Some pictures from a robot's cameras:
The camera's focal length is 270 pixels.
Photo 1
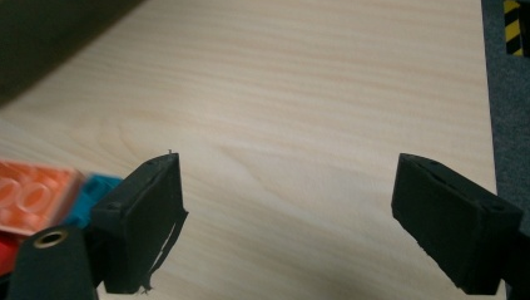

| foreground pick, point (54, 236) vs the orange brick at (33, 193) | point (54, 236) |
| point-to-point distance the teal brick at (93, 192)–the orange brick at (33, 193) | 3.8 cm |
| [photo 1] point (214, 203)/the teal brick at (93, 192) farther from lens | point (214, 203) |
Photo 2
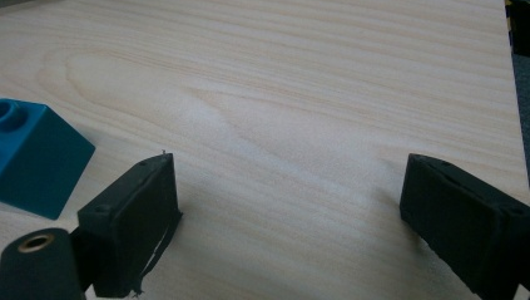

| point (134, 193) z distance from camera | 6.3 cm |
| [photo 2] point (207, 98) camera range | 12.6 cm |
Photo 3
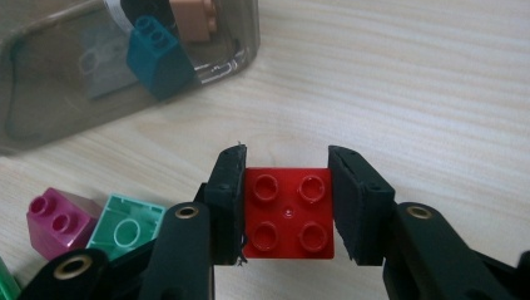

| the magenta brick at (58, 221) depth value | 12.5 cm |
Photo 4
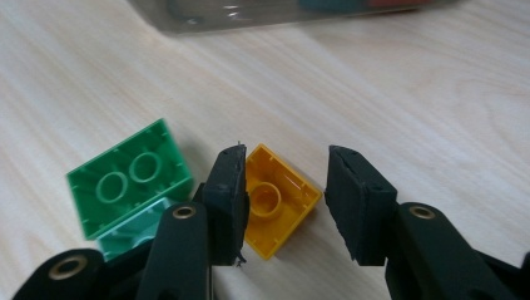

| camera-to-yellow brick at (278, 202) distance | 9.4 cm |
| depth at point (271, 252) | 9.3 cm |
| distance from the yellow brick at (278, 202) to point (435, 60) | 11.4 cm |
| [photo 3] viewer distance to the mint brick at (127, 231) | 13.3 cm |
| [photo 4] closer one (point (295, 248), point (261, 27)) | point (295, 248) |
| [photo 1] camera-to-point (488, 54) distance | 103.8 cm |
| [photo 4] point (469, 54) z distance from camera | 13.8 cm |
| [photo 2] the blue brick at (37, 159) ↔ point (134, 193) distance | 5.1 cm |
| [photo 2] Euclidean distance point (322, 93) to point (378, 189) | 5.0 cm |
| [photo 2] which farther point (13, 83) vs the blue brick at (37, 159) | point (13, 83) |
